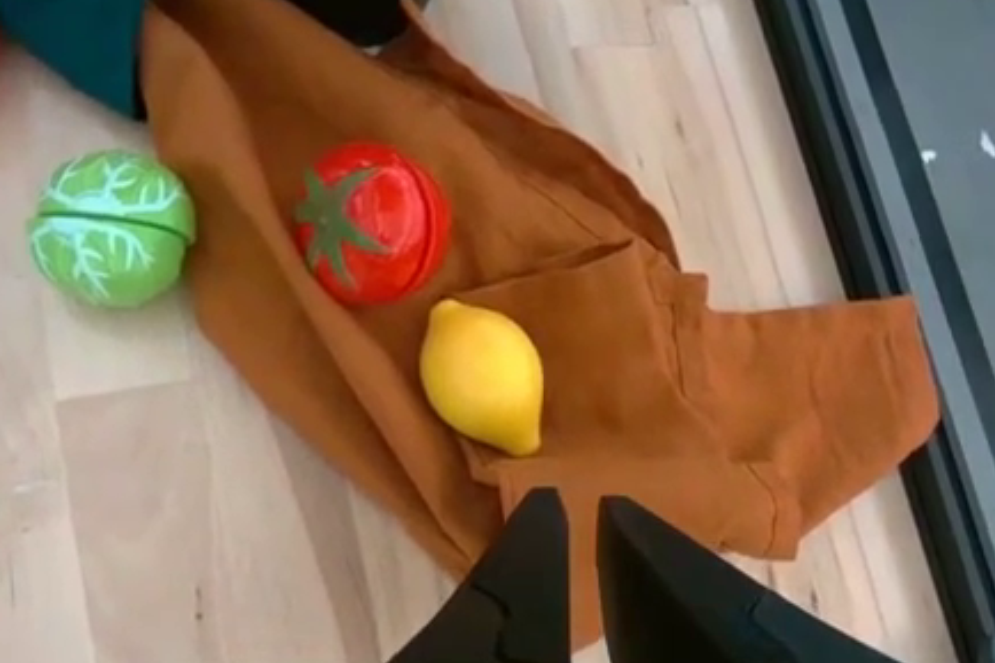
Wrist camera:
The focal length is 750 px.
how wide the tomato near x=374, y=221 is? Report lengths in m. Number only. 0.051
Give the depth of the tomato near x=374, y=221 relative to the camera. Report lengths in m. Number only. 0.245
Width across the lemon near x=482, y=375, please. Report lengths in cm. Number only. 4.3
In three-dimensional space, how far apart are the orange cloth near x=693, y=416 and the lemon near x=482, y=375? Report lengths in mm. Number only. 92
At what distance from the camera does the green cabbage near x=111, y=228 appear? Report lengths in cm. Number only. 23.6
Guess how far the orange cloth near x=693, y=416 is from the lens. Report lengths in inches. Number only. 11.7
